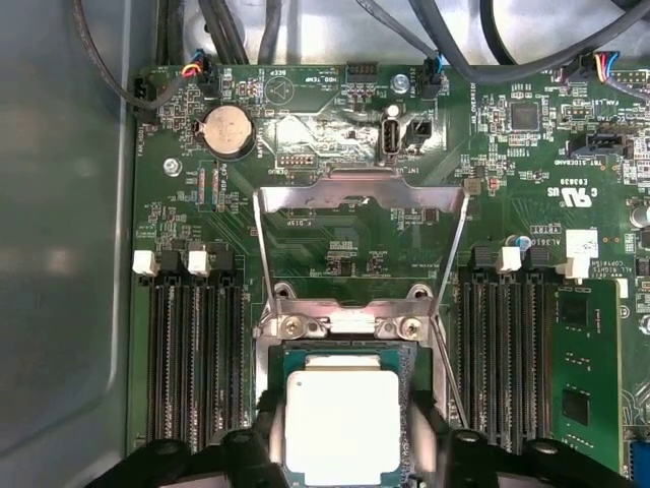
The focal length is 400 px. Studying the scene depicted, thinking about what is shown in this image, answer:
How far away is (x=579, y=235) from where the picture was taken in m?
0.163

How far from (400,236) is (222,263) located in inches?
2.80

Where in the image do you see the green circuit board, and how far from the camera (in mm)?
(335, 260), 164 mm

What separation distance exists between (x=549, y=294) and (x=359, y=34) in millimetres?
139

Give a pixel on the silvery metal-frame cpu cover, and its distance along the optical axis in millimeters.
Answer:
(361, 186), 163 millimeters

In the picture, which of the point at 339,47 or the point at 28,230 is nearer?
the point at 28,230

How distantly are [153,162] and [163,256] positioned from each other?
0.045 meters

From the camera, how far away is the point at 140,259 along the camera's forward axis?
147 mm

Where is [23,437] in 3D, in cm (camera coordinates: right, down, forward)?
(-8.4, 5.3, 11.2)

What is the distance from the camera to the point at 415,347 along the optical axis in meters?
0.159

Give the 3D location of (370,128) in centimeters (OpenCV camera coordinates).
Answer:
(2.0, -5.0, 16.7)

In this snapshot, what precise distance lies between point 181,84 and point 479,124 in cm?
12.0

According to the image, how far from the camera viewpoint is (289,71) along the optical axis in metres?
0.169

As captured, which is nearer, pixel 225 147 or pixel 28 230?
pixel 28 230

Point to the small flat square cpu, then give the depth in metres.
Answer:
(343, 426), 0.154 metres

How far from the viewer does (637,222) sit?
0.162m

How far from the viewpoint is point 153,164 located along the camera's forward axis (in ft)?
0.549

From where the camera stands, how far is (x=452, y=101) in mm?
167

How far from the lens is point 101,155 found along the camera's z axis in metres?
0.148

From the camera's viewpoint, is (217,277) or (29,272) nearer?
(29,272)
